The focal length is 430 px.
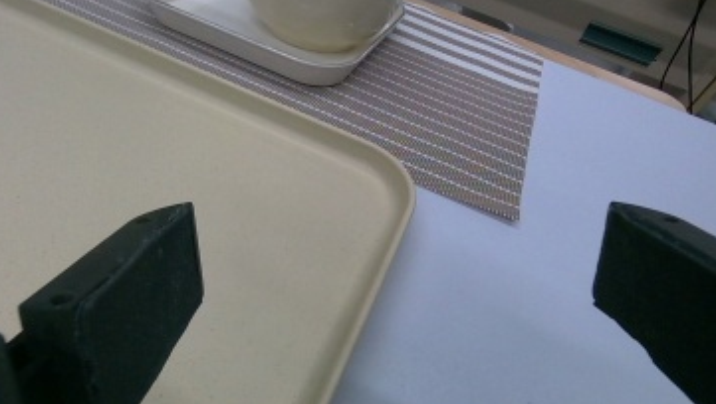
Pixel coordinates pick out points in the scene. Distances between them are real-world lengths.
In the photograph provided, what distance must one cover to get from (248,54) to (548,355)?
0.718ft

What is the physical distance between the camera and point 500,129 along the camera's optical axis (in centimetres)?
27.1

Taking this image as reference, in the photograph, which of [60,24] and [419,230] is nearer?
[419,230]

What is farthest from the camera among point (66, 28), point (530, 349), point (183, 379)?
point (66, 28)

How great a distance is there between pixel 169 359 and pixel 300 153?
110 millimetres

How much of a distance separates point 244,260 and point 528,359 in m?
0.111

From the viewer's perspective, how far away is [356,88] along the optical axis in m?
0.267

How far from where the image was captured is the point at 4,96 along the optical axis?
192mm

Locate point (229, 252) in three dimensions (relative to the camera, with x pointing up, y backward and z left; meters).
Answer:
(-0.019, -0.161, 0.048)

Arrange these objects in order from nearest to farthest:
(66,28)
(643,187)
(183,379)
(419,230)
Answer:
(183,379) < (419,230) < (66,28) < (643,187)

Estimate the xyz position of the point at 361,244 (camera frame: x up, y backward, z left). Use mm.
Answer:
(-17, -177, -2)

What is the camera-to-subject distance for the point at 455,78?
1.005 ft

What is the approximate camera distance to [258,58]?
253mm

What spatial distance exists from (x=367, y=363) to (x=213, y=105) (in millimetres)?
148

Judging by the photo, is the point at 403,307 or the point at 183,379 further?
the point at 403,307

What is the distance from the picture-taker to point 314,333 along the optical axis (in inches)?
5.72

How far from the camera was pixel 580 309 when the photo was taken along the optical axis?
0.596ft

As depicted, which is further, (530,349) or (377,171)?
(377,171)

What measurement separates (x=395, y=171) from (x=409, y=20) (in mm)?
217

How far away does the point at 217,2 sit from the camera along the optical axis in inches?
11.88

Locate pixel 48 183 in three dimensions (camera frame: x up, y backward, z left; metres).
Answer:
(0.007, -0.165, 0.119)

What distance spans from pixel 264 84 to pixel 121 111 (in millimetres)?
78

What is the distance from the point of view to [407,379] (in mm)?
145
